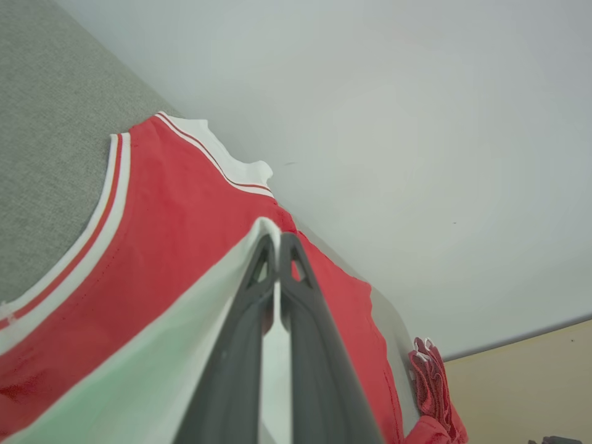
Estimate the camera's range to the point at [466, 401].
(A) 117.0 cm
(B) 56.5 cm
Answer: A
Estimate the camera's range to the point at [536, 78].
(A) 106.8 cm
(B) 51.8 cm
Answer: B
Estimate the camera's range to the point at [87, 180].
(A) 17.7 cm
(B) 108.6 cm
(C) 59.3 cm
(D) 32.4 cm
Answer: A
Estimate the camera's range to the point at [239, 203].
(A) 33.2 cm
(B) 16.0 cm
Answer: A
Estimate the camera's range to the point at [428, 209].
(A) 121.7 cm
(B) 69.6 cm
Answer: B
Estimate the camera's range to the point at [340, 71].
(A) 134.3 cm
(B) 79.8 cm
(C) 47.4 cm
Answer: C
